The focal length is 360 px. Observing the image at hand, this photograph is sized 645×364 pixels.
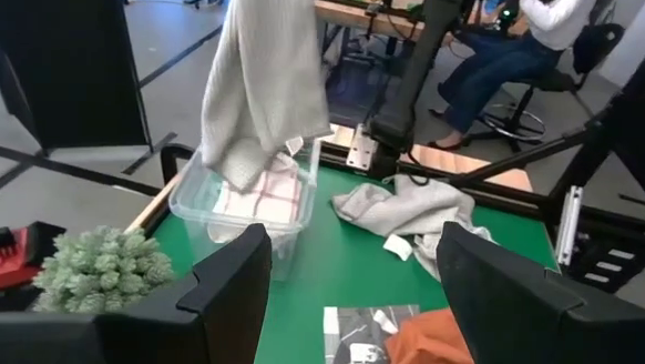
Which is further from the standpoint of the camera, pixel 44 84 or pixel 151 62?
pixel 151 62

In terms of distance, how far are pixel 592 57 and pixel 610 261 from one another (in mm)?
1857

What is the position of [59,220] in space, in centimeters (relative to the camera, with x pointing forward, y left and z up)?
(161.8, 120.3, -17.5)

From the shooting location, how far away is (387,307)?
0.552 m

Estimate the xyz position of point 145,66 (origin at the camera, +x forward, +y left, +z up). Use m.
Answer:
(2.815, 1.402, 0.918)

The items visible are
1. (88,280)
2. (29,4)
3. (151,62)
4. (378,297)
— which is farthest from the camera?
(151,62)

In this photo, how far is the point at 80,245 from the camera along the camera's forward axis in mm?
417

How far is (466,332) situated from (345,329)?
0.458 meters

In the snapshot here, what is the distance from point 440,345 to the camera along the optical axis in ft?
1.436

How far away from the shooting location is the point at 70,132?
1849mm

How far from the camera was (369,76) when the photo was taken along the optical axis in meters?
2.952

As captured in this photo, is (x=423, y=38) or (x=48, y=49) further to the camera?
(x=48, y=49)

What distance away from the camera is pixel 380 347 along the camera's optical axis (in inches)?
19.47

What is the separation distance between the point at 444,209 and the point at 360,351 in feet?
1.073

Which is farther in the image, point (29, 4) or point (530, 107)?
point (530, 107)

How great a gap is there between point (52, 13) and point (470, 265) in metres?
1.932

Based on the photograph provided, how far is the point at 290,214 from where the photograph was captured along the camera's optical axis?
1.757ft

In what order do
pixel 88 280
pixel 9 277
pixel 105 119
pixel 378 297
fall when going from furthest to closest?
pixel 105 119 → pixel 9 277 → pixel 378 297 → pixel 88 280

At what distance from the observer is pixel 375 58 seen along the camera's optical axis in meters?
2.898

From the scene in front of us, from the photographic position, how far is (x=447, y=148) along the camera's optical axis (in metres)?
2.378

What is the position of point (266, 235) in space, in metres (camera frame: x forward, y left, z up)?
(0.095, 0.015, -0.014)

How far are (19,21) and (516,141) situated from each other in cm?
289.3

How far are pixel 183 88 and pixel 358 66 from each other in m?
1.397
